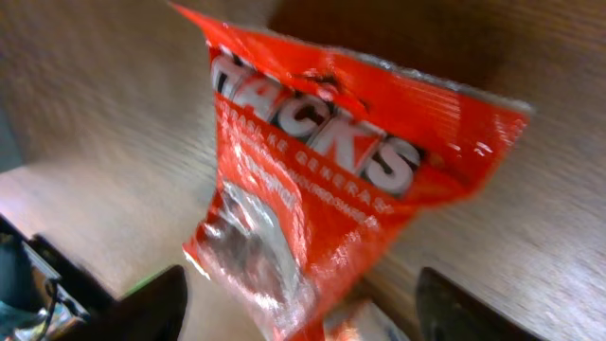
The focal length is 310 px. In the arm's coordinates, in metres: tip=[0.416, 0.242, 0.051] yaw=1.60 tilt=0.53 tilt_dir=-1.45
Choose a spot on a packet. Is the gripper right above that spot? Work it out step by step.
Packet: at (361, 141)
Spot straight below the gripper: (321, 253)
Offset right in the image ~ 0.005 m
Offset up in the image ~ 0.037 m
Image right, in the arm's axes = (cos(yaw), sin(yaw)) = (cos(1.60), sin(1.60)) = (-0.029, 1.000)
Image up, in the arm's axes = (-sin(yaw), cos(yaw)) = (-1.000, -0.029)
Move = offset right * image right + offset up * image up = 0.005 * (-0.029, 1.000) + 0.037 * (-1.000, -0.029) = (-0.037, 0.004) m
Target = tip + move = (0.416, 0.242) + (-0.037, 0.004) = (0.379, 0.246) m
Distance to move = sqrt((-0.037)**2 + 0.004**2) = 0.037 m
Lined up (within 0.02 m)? 0.037 >= 0.02, so no
